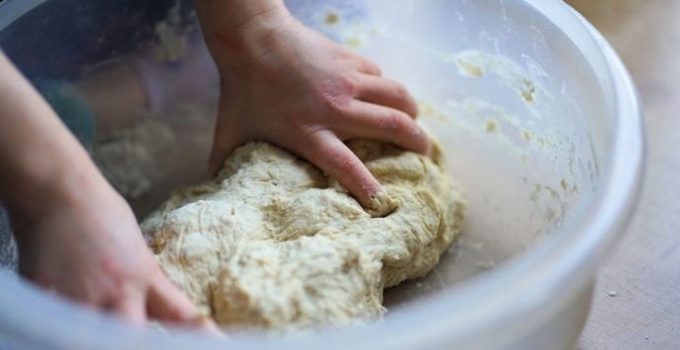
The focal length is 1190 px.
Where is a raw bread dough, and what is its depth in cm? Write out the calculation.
Location: (305, 238)
Endpoints: (157, 255), (464, 211)
Span in pixels = sqrt((464 - 157)^2 + (255 - 211)^2) = 310 px
Real span ≈ 18.0 cm
Distance from the camera = focal length * real span / span in pixels = 1190 * 18.0 / 310 = 69.1 cm
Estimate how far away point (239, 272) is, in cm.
64.4
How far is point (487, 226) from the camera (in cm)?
80.3
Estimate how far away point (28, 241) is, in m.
0.605
